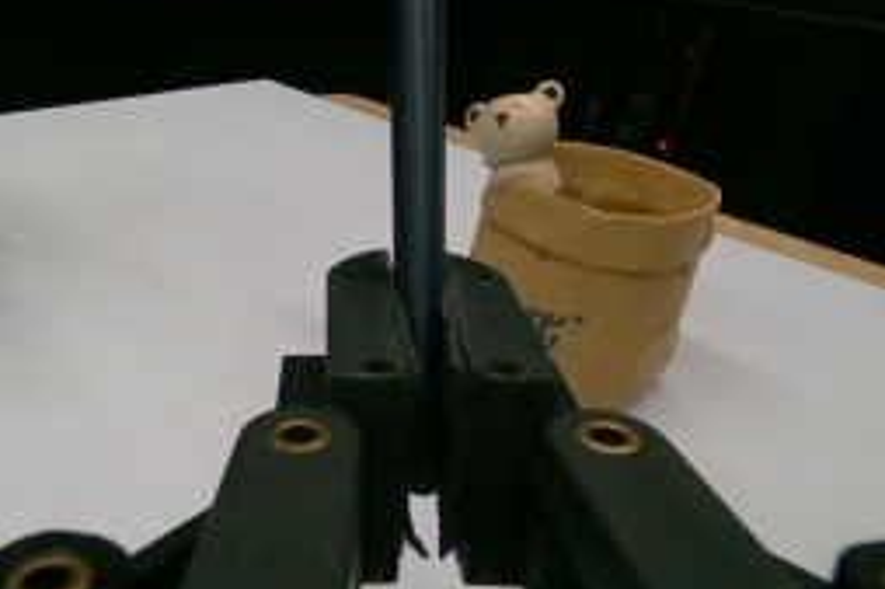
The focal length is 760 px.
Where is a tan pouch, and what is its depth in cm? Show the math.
Position in the image: (594, 245)
Edge pixels: (474, 236), (683, 304)
Apparent span = √((683 − 474)² + (304 − 236)²) = 220 px
Physical span ≈ 7.3 cm
Depth = focal length × physical span ÷ apparent span = 760 × 7.3 ÷ 220 = 25.2 cm
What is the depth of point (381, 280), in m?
0.084
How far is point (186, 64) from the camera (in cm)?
141.3
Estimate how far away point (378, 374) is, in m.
0.073
